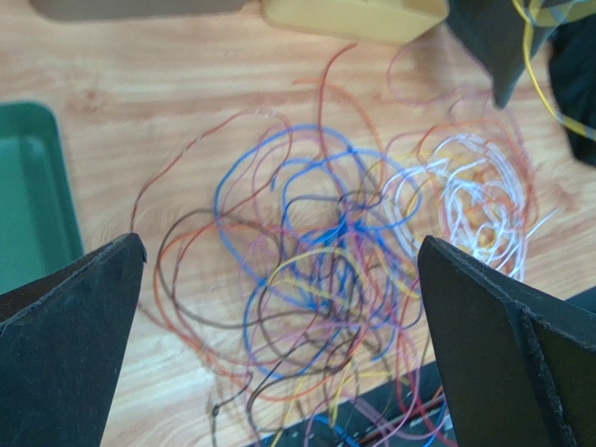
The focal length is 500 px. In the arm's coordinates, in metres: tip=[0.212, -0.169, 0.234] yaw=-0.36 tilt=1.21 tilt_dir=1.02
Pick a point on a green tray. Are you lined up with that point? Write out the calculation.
Green tray: at (35, 165)
Going straight down, the gripper lands at: (136, 297)
Offset right in the picture ≈ -0.077 m
Offset up in the picture ≈ 0.086 m
Picture right, in the arm's axes = (cos(yaw), sin(yaw)) = (cos(-0.36), sin(-0.36)) = (0.936, -0.352)
Picture up, in the arm's axes = (-sin(yaw), cos(yaw)) = (0.352, 0.936)
Move = offset right × picture right + offset up × picture up = -0.077 × (0.936, -0.352) + 0.086 × (0.352, 0.936) = (-0.042, 0.108) m
Goal = tip + move = (0.212, -0.169) + (-0.042, 0.108) = (0.170, -0.061) m
Length of the move = √((-0.042)² + 0.108²) = 0.116 m
Lined up (within 0.02 m)? 0.116 ≥ 0.02, so no
